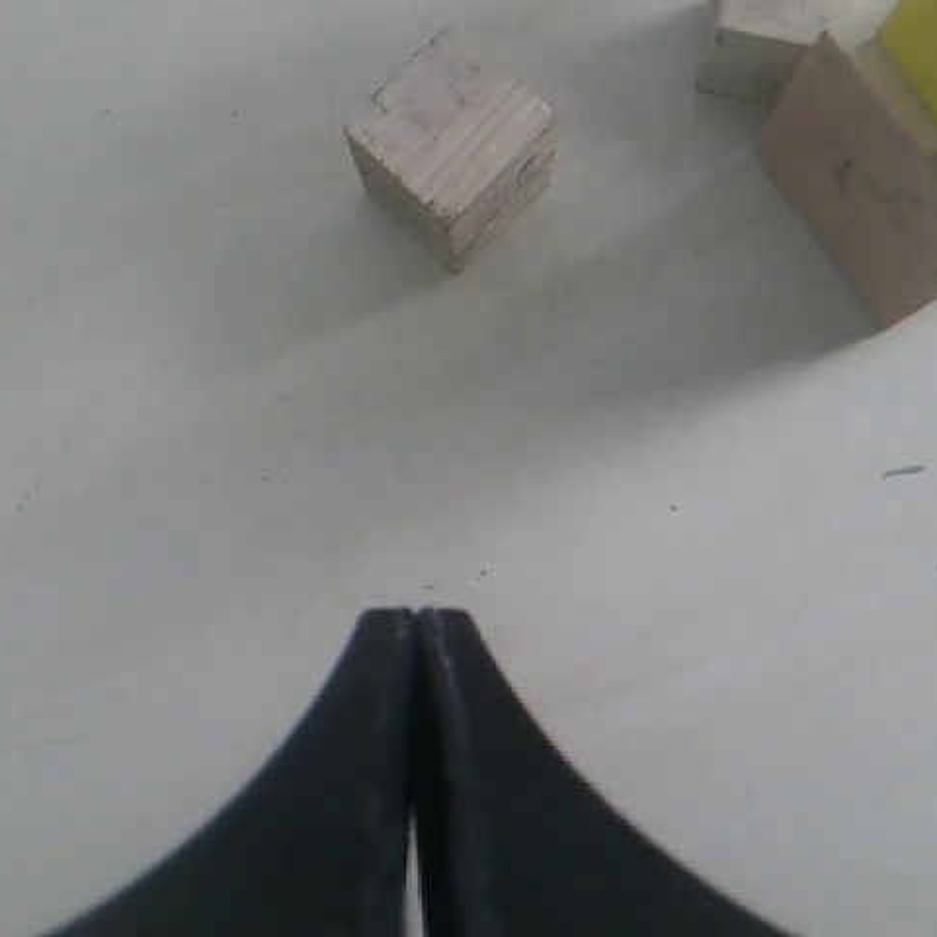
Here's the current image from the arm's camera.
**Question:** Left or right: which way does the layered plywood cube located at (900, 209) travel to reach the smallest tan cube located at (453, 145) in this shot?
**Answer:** left

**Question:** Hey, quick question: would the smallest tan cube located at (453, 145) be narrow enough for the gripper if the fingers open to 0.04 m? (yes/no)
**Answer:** no

